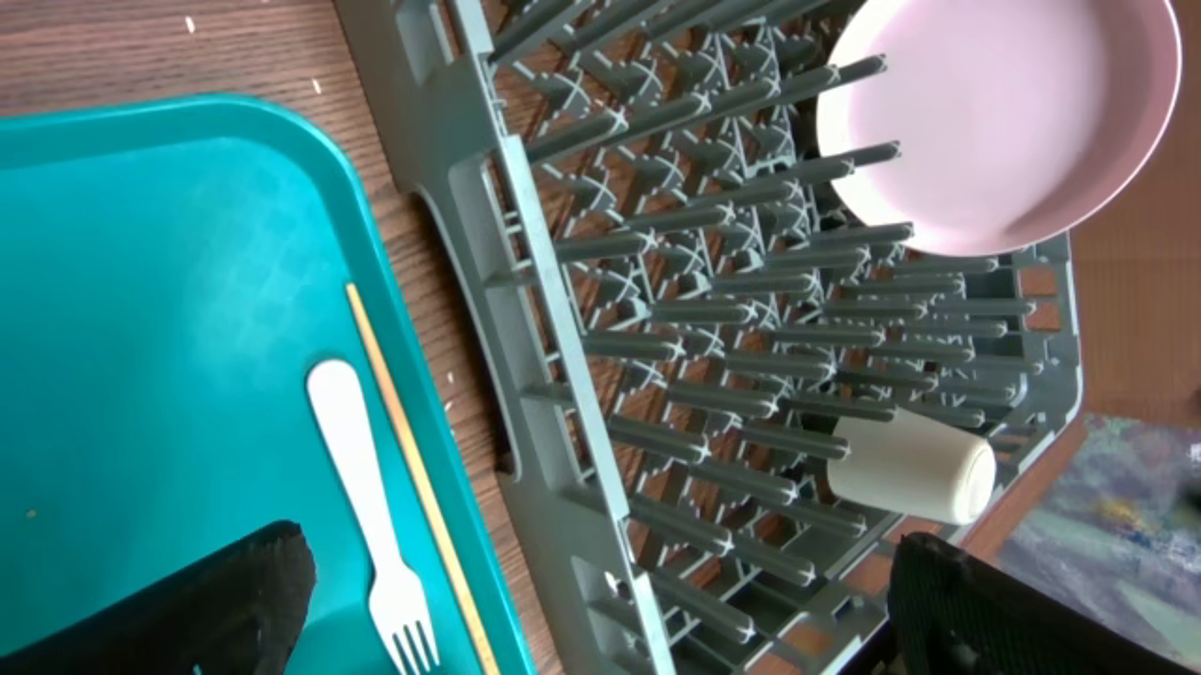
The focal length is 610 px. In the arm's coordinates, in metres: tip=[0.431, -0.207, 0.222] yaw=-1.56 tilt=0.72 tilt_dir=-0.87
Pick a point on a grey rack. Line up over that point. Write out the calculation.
Grey rack: at (706, 319)
Going straight down, the gripper lands at: (327, 404)
Error right in the image ≈ 0.187 m
Error up in the image ≈ 0.041 m
Image right, in the arm's axes = (cos(yaw), sin(yaw)) = (cos(-1.56), sin(-1.56)) = (0.011, -1.000)
Image up, in the arm's axes = (-sin(yaw), cos(yaw)) = (1.000, 0.011)
Move = error right × image right + error up × image up = 0.187 × (0.011, -1.000) + 0.041 × (1.000, 0.011) = (0.043, -0.187) m
Target = tip + move = (0.431, -0.207) + (0.043, -0.187) = (0.474, -0.394) m
Length of the move = √(0.043² + (-0.187)²) = 0.192 m
Lined up already (within 0.02 m)? 0.192 ≥ 0.02, so no
